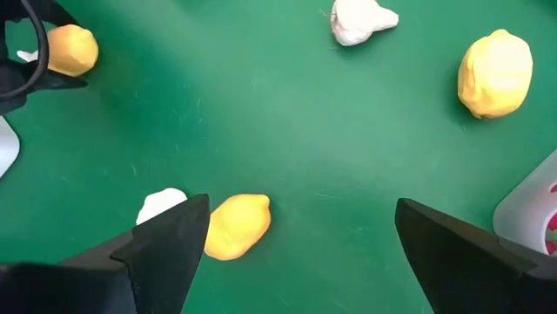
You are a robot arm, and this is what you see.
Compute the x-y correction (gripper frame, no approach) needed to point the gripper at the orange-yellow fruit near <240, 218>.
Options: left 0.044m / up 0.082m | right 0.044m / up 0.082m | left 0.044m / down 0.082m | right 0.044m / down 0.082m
left 0.044m / down 0.082m
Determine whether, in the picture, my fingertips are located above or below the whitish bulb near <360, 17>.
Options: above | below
below
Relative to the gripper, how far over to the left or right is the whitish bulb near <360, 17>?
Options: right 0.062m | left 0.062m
right 0.062m
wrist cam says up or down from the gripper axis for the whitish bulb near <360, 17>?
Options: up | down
up
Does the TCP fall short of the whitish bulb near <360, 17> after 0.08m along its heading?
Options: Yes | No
Yes
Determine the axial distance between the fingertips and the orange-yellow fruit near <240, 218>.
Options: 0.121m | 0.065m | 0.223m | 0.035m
0.121m
